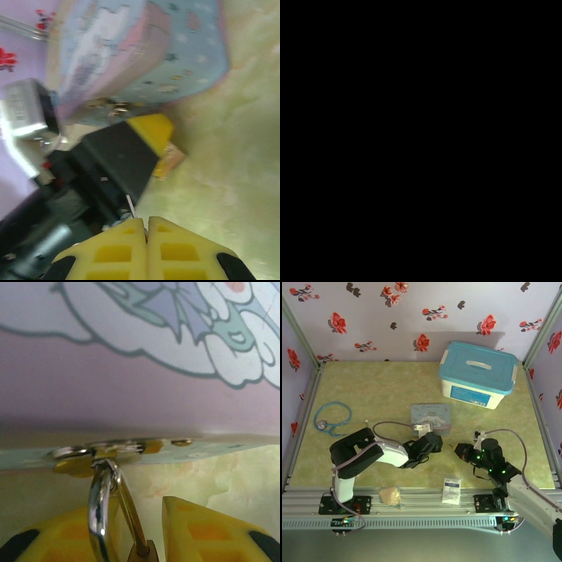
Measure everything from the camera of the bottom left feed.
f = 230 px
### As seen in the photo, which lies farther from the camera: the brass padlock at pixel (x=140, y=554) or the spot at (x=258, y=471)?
the spot at (x=258, y=471)

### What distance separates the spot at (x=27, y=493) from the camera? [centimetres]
8.4 cm

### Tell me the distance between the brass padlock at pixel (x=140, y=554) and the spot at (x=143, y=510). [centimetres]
2.9 cm

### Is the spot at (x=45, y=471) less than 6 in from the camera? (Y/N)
Y

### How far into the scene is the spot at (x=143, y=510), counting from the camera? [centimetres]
10.7 cm

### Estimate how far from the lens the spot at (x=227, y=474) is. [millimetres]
147 mm

